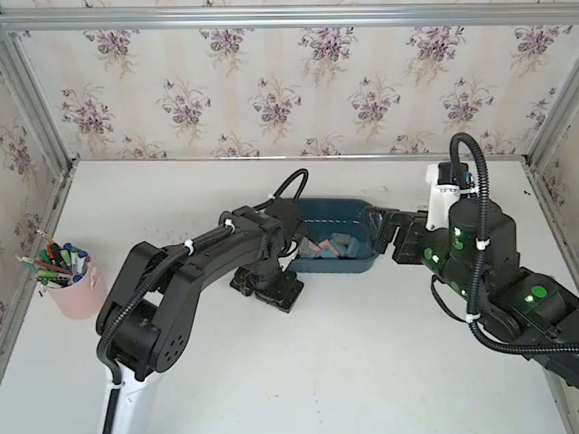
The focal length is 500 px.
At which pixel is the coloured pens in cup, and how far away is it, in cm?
(58, 265), 90.2 cm
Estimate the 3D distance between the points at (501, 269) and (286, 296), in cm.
41.3
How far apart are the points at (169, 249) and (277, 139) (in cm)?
67.4
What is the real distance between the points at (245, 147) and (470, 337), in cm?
80.0
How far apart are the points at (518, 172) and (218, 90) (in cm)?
74.0
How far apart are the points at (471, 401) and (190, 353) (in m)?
0.533
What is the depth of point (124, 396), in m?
0.578
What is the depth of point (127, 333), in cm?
55.1
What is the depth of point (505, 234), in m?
0.524
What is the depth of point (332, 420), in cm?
83.5
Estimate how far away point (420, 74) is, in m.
1.106
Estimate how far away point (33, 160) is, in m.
1.130
